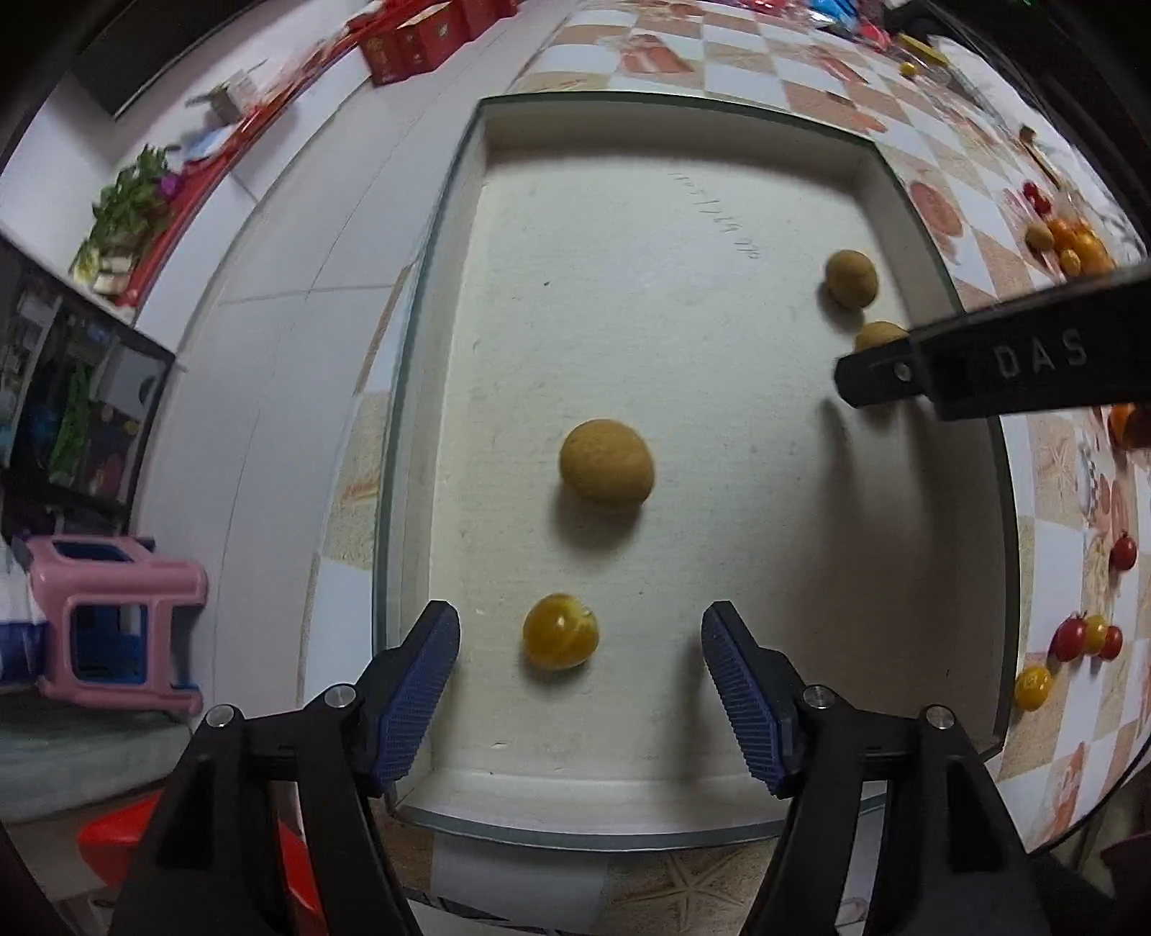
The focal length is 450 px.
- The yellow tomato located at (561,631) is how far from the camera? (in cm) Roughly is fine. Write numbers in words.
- twelve centimetres
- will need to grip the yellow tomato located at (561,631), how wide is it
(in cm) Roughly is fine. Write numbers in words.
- two centimetres
